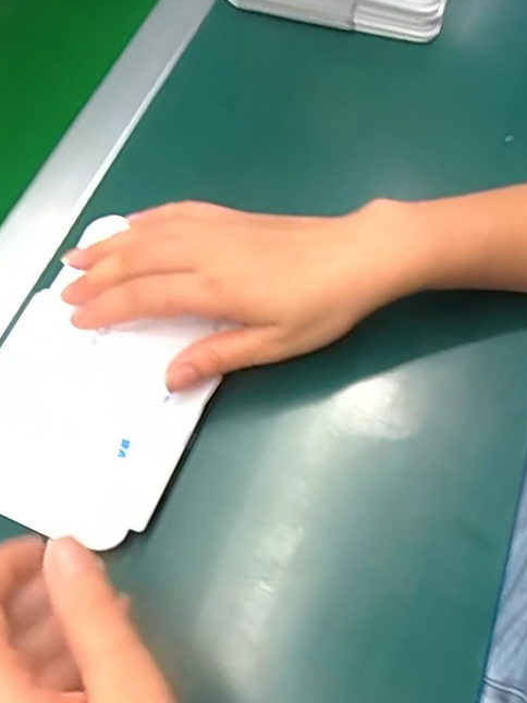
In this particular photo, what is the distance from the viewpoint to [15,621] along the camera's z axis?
0.754ft

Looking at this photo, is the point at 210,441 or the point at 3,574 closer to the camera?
the point at 3,574

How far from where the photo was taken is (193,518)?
316 millimetres

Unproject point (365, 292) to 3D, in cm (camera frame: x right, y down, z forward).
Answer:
(4.9, -2.8, 30.5)

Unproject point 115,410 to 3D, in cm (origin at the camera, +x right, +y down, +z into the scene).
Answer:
(-7.3, 3.0, 32.5)

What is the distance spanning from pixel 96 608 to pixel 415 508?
0.576ft

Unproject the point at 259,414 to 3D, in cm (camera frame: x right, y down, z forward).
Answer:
(-0.1, 3.3, 33.6)

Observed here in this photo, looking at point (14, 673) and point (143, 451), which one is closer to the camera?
point (14, 673)

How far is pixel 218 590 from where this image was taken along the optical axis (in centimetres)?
30.7

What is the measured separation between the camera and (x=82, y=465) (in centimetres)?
31.4

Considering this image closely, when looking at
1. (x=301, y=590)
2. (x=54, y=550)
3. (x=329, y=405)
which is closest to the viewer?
(x=54, y=550)

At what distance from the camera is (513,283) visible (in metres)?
0.345

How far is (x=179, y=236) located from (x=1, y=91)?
2.638ft

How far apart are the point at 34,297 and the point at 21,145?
0.774m

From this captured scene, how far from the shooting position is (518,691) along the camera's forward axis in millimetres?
407

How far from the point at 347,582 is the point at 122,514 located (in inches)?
4.43

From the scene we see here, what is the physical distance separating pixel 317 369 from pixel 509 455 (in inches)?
4.41

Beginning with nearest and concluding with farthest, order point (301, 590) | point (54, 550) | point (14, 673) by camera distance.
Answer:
point (14, 673), point (54, 550), point (301, 590)

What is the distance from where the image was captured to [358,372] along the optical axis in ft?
1.148

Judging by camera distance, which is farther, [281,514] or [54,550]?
[281,514]

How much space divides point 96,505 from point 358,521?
0.128 metres

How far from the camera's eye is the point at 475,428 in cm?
34.1

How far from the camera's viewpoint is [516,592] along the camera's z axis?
0.450 metres
